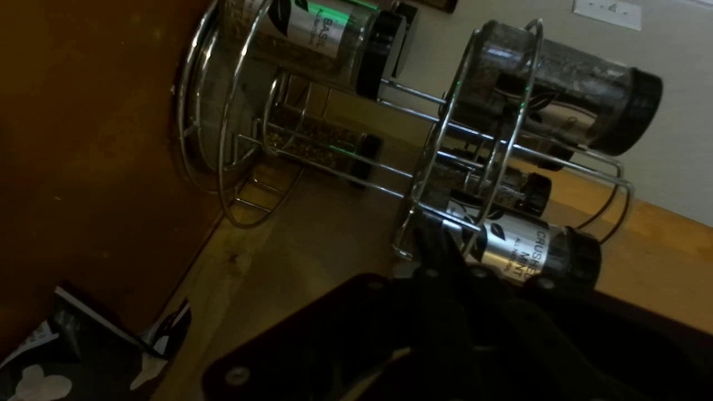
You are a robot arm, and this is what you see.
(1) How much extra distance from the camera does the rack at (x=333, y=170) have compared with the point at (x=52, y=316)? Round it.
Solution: About 6 inches.
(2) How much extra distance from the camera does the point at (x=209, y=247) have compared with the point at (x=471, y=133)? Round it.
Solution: About 4 inches.
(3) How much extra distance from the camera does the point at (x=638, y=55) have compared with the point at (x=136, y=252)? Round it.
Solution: About 15 inches.
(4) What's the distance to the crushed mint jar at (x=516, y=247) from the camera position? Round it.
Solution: About 8 inches from the camera.
